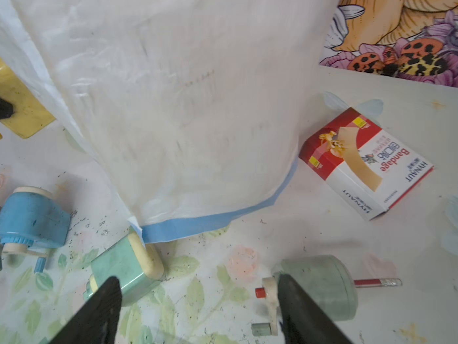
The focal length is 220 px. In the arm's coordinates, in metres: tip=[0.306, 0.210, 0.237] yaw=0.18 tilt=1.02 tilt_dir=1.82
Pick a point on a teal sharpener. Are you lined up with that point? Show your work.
Teal sharpener: pixel (127, 266)
Going straight down, the gripper lands at: (219, 298)
Offset right in the picture ≈ -0.098 m
Offset up in the picture ≈ 0.027 m
Picture right, in the arm's axes = (cos(yaw), sin(yaw)) = (cos(0.18), sin(0.18)) = (0.984, 0.179)
Picture up, in the arm's axes = (-sin(yaw), cos(yaw)) = (-0.179, 0.984)
Move = offset right · picture right + offset up · picture up = -0.098 · (0.984, 0.179) + 0.027 · (-0.179, 0.984) = (-0.101, 0.009) m
New position = tip + move = (0.306, 0.210) + (-0.101, 0.009) = (0.205, 0.219) m
Distance to move = √((-0.101)² + 0.009²) = 0.101 m
Lined up (within 0.02 m)? 0.101 ≥ 0.02, so no
